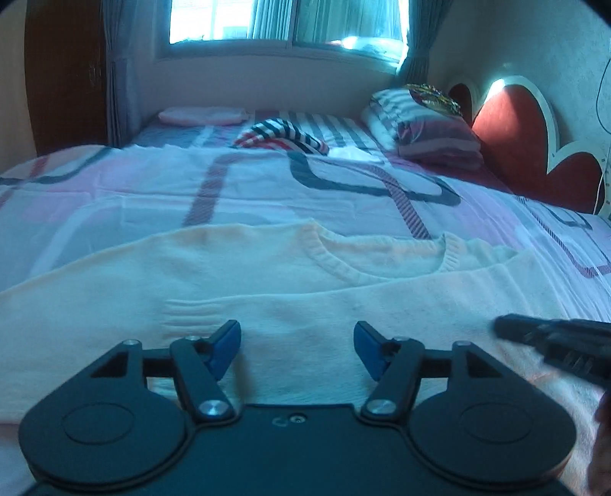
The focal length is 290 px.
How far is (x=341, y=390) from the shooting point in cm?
14.8

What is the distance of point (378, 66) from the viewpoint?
5.076 ft

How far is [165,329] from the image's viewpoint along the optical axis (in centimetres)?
16.1

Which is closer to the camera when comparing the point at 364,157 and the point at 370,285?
the point at 370,285

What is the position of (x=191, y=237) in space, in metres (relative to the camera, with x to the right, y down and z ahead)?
(-0.092, -0.018, 0.230)

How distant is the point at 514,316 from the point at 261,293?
20.7 cm

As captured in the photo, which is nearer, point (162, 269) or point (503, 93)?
point (162, 269)

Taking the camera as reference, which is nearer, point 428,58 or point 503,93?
point 503,93

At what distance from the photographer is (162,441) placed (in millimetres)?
45

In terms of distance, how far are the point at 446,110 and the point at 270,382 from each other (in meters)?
1.54

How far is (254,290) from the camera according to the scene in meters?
0.20

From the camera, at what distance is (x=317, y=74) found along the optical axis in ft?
5.07

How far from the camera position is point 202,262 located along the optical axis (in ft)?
0.69

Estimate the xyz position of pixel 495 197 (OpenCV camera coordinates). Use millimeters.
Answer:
(352, -111, 414)

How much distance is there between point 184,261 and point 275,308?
8.2 centimetres

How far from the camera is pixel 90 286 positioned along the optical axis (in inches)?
6.94

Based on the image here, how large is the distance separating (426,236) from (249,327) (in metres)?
0.22

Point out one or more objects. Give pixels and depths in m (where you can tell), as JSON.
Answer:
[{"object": "striped pillow", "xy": [424, 129], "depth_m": 1.164}, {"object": "cream knitted sweater", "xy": [290, 301], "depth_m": 0.194}, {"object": "window", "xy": [286, 19]}, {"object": "red headboard", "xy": [515, 126], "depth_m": 1.046}, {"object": "striped garment", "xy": [282, 136], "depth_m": 0.793}]
